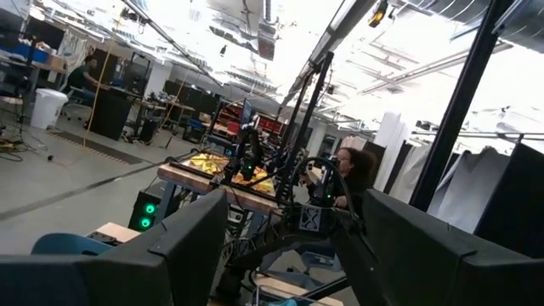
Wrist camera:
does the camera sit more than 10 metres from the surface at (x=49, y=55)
no
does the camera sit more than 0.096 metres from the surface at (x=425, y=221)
no
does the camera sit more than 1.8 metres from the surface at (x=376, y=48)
yes
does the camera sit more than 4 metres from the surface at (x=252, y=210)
no
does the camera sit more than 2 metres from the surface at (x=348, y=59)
yes
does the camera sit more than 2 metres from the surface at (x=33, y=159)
yes
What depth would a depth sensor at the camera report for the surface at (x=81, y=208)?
2.61 metres
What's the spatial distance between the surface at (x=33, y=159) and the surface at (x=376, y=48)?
4.76 metres
